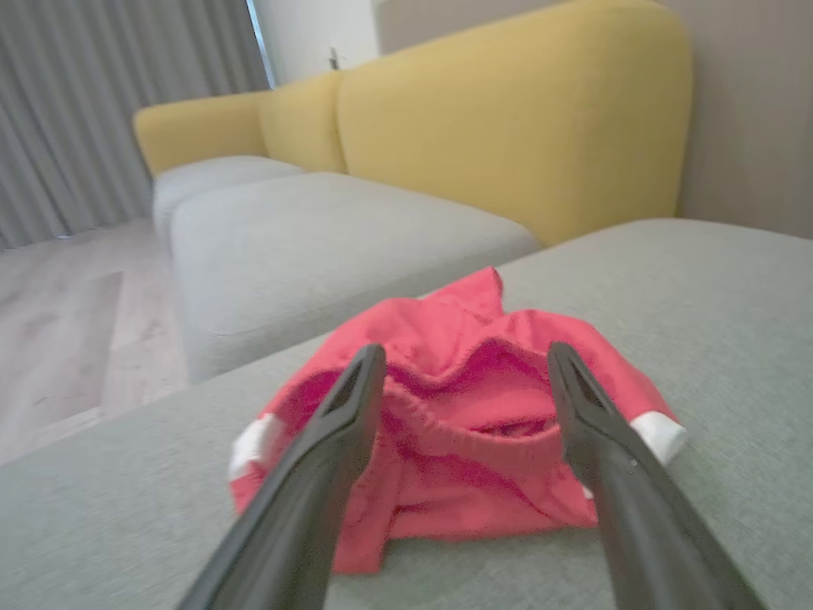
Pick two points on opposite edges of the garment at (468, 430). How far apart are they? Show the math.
Actual size: about 17.7 cm
Edges: (337, 572), (572, 319)
Apparent size = sqrt((572 - 337)^2 + (572 - 319)^2) = 345 px
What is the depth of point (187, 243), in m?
0.835
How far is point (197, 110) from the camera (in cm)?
220.4
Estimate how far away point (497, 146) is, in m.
0.800
